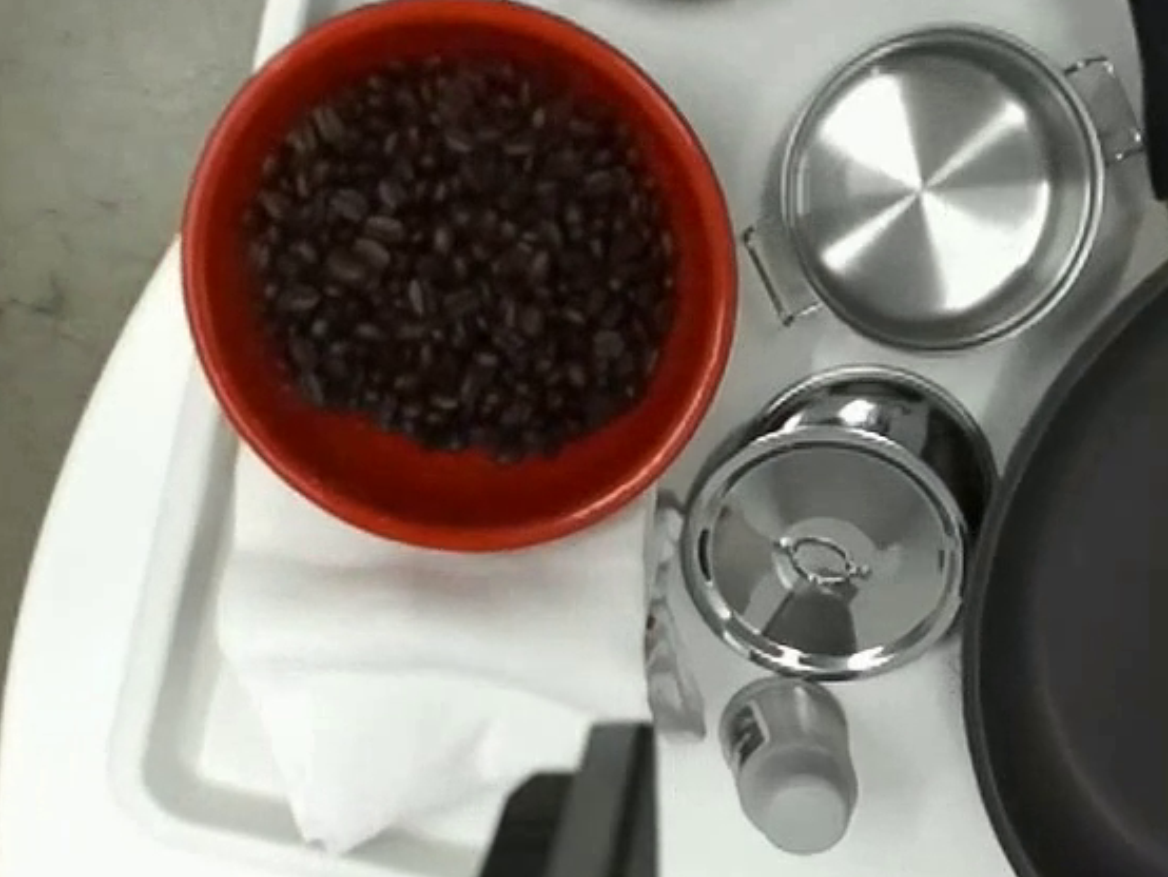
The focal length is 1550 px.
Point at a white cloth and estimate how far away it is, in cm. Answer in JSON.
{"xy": [435, 667], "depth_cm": 49.2}
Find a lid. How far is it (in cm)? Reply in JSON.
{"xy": [829, 530], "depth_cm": 52.8}
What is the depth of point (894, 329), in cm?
50.0
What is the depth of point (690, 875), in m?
0.572
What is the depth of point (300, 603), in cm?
49.1
